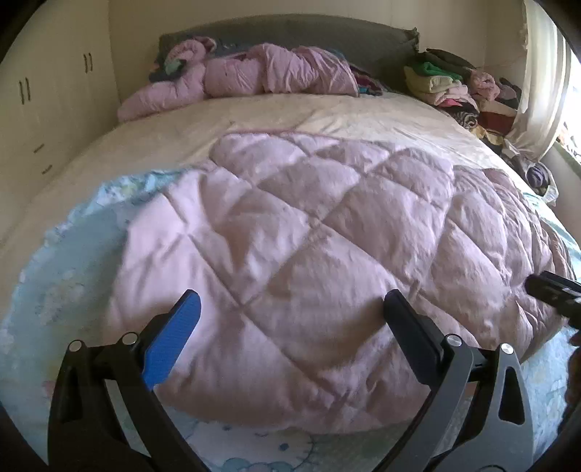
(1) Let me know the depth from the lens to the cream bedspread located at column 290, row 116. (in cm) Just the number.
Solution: 65.8
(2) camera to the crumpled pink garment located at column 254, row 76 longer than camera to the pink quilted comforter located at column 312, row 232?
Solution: Yes.
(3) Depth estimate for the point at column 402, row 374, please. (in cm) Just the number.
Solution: 8.6
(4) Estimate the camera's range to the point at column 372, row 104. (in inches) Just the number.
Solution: 34.2
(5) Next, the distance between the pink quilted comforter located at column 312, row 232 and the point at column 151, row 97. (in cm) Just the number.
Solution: 127.6
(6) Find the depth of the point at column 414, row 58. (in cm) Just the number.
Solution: 115.0
